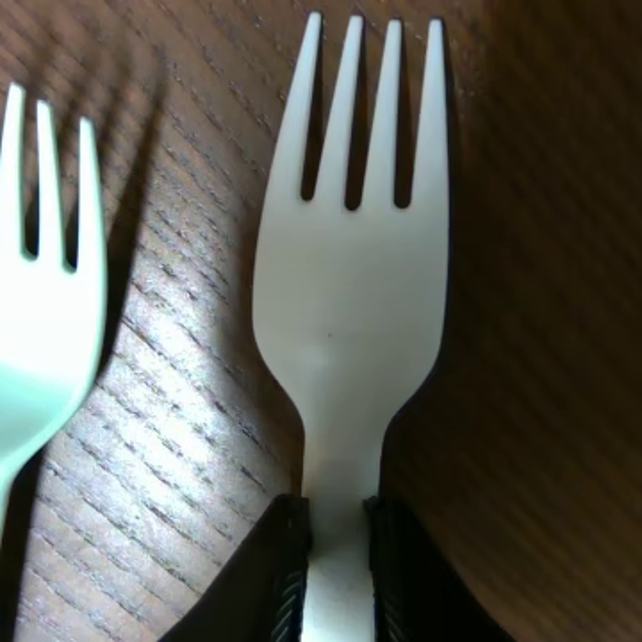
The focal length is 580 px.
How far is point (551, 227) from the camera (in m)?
0.083
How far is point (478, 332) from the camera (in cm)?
8.9
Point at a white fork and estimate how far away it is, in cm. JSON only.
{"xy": [350, 282], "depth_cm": 8.0}
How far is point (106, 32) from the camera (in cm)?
7.6
